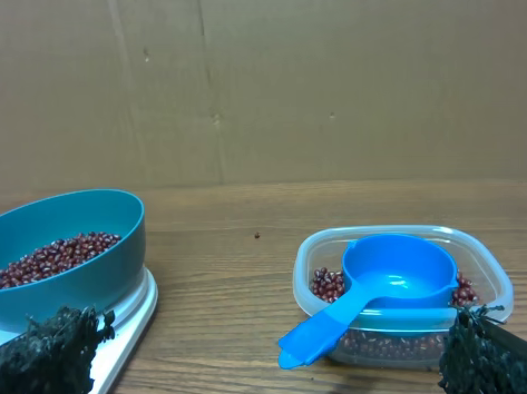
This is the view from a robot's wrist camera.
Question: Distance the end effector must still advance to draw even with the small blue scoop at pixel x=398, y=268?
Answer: 20.0 cm.

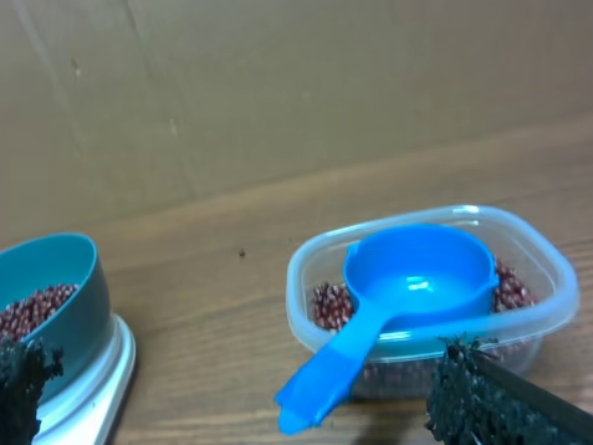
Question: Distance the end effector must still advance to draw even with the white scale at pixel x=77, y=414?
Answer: 13.0 cm.

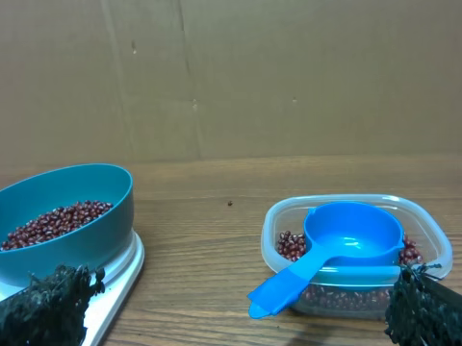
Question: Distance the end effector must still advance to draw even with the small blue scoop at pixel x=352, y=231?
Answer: 19.9 cm.

